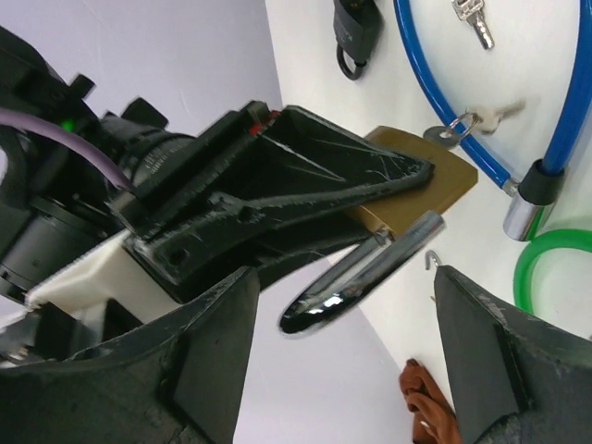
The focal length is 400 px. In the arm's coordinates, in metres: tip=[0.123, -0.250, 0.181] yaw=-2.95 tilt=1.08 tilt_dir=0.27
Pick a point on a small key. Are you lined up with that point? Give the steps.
Small key: pixel (492, 116)
Where the gripper would land if it went straight down: (369, 262)
Gap right in the picture ≈ -0.090 m, ignoring height (the point only appears right of the landing spot because of the viewpoint)
Gap up in the picture ≈ -0.058 m, ignoring height (the point only appears above the landing spot because of the viewpoint)
Picture right, in the arm's axes = (cos(yaw), sin(yaw)) = (cos(-2.95), sin(-2.95)) = (-0.982, -0.190)
Picture up, in the arm's axes = (-sin(yaw), cos(yaw)) = (0.190, -0.982)
Move = gap right * picture right + gap up * picture up = -0.090 * (-0.982, -0.190) + (-0.058) * (0.190, -0.982) = (0.077, 0.074) m
New position = tip + move = (0.123, -0.250) + (0.077, 0.074) = (0.200, -0.176) m
Length of the move = sqrt(0.077^2 + 0.074^2) = 0.107 m
Lined up (within 0.02 m)? 0.107 >= 0.02, so no
